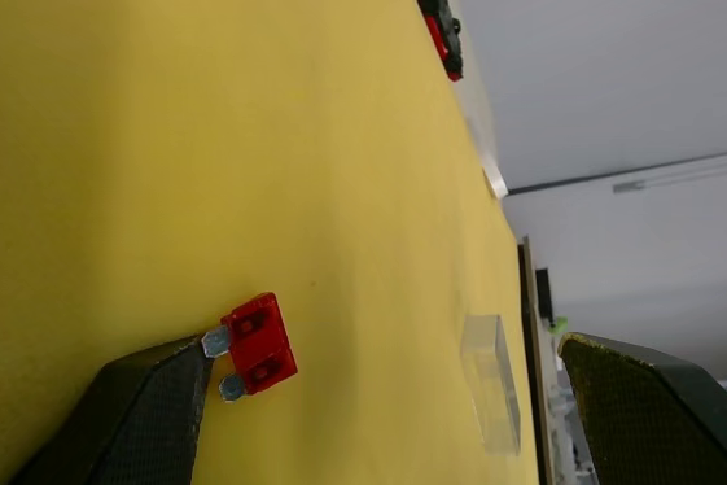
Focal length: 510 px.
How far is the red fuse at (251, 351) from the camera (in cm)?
10.3
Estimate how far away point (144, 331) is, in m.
0.088
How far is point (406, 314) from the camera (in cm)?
22.8
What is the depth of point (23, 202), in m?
0.072
